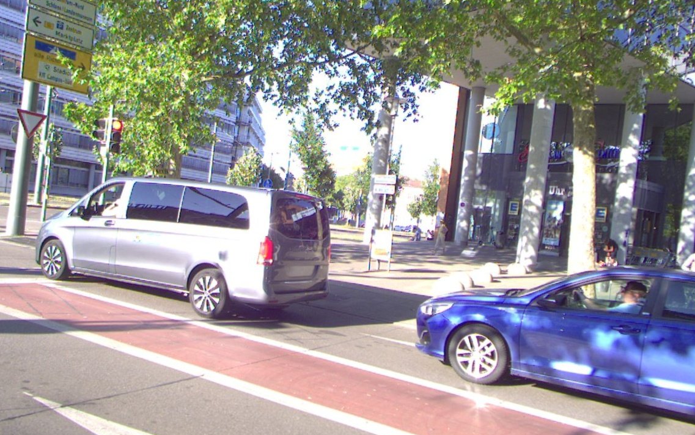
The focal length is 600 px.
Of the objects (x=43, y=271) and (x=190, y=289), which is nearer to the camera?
(x=190, y=289)

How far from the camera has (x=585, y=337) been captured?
6193 mm

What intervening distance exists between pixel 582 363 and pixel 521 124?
36.8 m

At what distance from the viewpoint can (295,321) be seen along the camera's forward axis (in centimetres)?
890

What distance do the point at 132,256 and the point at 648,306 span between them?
680 centimetres

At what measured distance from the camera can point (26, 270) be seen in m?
10.7

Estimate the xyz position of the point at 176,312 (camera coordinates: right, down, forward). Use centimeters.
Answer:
(-246, 131, 847)

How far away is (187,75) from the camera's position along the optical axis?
62.7ft

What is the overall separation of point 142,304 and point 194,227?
1.44 metres

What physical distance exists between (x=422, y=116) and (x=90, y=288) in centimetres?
1668

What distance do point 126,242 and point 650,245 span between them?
112ft

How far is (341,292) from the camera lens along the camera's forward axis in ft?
39.8

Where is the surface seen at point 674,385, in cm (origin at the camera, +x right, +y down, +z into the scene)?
(304, 151, 585)

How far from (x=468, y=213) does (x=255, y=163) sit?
70.2 ft

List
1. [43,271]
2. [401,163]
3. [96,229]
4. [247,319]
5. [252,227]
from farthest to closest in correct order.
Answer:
[401,163] → [43,271] → [96,229] → [247,319] → [252,227]

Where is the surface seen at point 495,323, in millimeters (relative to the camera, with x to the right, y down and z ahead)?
(1570, 1091, 6583)

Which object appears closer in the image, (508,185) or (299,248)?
(299,248)

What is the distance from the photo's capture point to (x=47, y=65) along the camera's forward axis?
1625cm

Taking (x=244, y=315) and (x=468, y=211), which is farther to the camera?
(x=468, y=211)

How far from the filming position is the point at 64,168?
7137cm

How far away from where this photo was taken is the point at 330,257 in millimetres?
9319

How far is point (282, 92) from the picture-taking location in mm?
22427

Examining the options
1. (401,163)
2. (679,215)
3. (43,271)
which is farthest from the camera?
(401,163)
